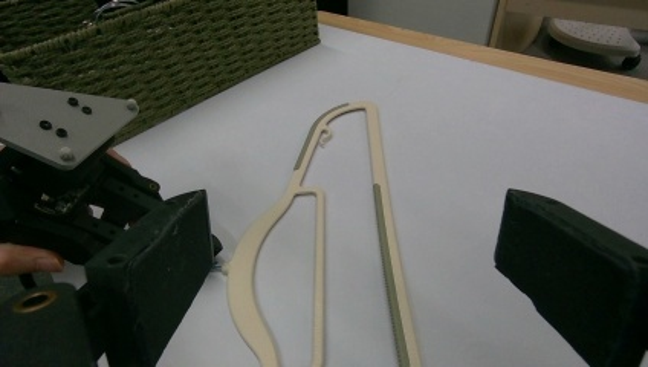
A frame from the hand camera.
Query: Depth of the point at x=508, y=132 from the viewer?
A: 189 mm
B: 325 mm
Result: B
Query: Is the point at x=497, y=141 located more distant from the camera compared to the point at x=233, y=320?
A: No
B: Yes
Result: B
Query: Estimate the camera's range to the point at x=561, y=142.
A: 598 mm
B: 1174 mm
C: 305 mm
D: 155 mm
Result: C
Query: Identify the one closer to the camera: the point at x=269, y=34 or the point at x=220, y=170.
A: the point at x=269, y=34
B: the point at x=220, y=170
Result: B
